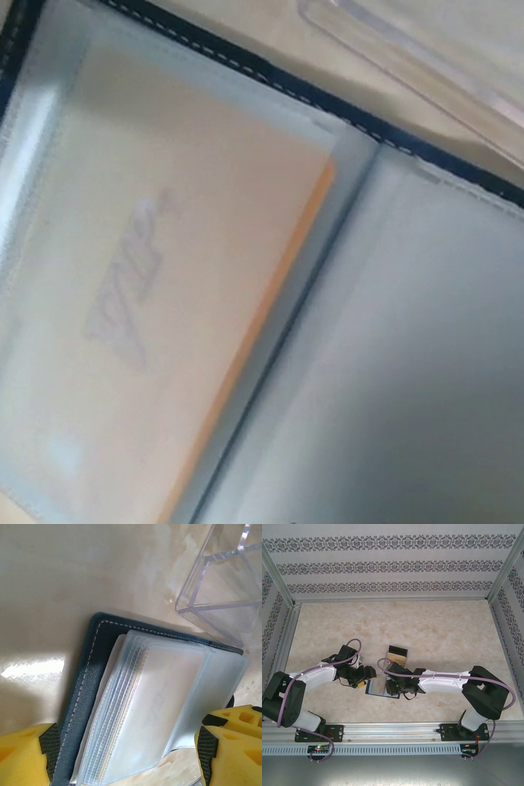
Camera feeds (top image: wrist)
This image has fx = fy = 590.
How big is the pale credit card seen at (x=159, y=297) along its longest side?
9.4 centimeters
